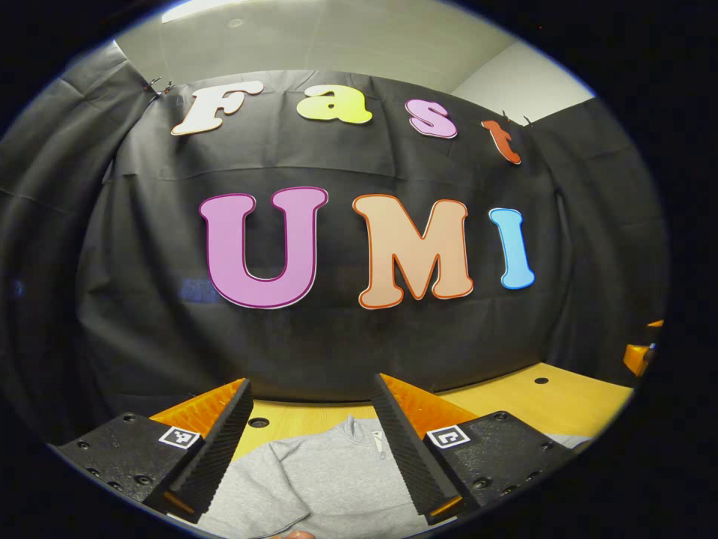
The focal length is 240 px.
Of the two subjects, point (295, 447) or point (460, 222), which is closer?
point (295, 447)

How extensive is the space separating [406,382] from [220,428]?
1.966 ft

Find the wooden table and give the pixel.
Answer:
(538, 404)

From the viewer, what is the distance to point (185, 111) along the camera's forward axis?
1.596 ft

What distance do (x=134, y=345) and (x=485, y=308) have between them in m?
0.958

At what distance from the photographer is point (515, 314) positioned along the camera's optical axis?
59.3 cm

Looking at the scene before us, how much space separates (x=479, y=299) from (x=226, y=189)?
2.426 feet

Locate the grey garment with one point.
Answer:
(321, 479)

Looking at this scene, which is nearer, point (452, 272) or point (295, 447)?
point (295, 447)

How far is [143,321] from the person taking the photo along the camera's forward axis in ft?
1.365

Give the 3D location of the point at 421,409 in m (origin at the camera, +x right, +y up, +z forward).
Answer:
(0.034, -0.075, 0.094)

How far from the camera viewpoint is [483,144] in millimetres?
668

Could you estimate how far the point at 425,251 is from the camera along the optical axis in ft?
1.917

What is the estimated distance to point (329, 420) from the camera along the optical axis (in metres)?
0.470

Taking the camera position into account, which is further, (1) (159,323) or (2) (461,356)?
(2) (461,356)

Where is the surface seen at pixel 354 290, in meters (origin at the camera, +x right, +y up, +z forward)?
(-0.009, -0.057, 0.560)

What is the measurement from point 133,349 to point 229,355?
289 millimetres

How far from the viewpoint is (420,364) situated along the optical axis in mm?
573

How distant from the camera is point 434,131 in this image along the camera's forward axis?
640 millimetres
